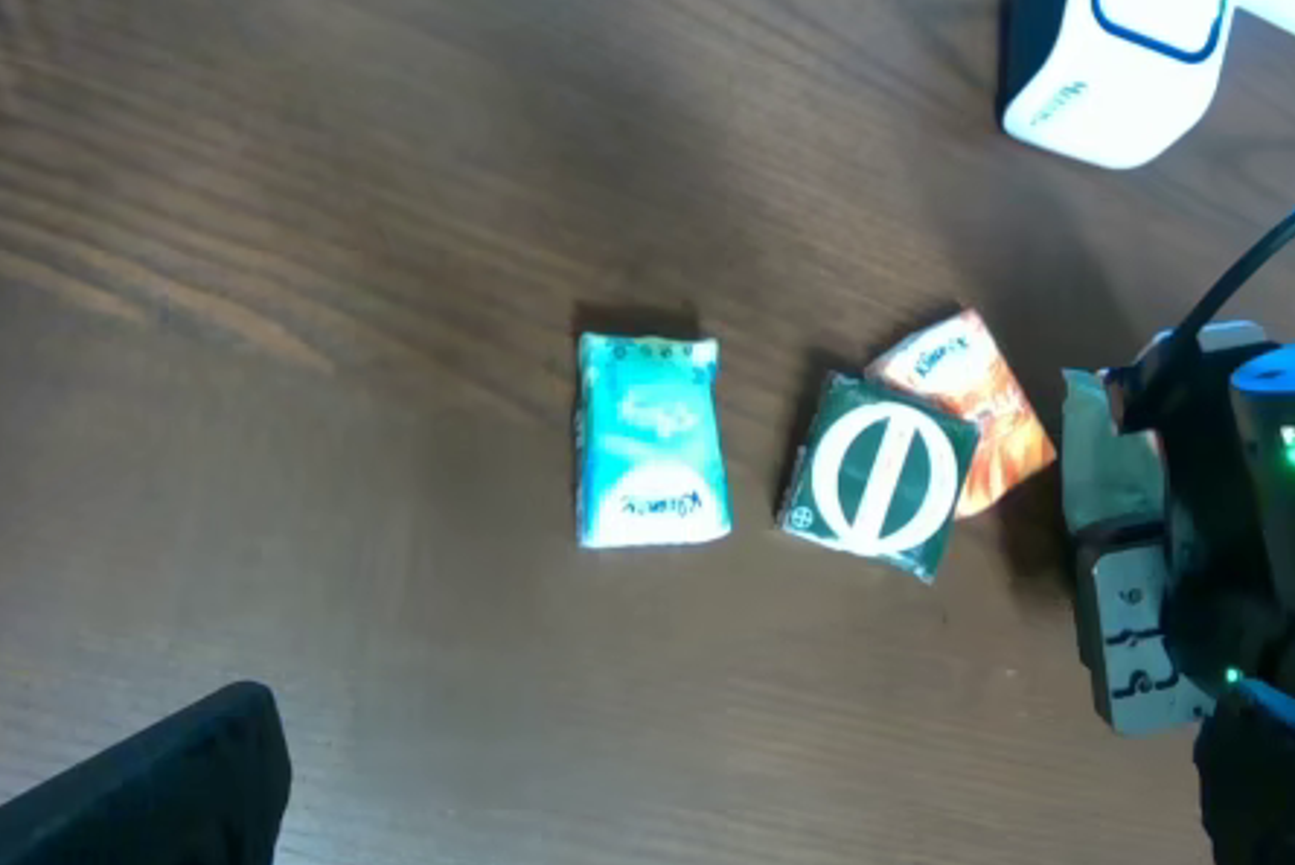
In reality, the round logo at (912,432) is 5.5 cm wide.
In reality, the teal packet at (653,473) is 4.9 cm wide.
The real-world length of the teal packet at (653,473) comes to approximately 7.2 cm.
